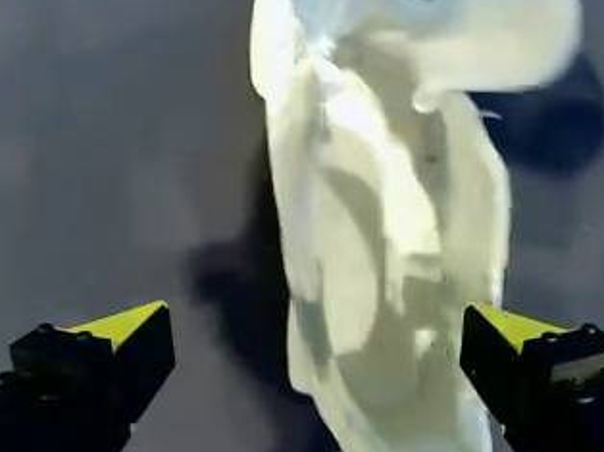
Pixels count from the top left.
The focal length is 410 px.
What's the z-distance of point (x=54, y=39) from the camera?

0.227 metres.

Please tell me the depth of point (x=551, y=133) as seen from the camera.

0.219 metres.

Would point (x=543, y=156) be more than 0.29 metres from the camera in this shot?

No.

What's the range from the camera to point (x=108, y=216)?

0.225 metres.

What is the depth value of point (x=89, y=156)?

0.226 metres.

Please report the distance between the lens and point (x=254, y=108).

0.224 metres.

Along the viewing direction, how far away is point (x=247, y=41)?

0.224 metres.

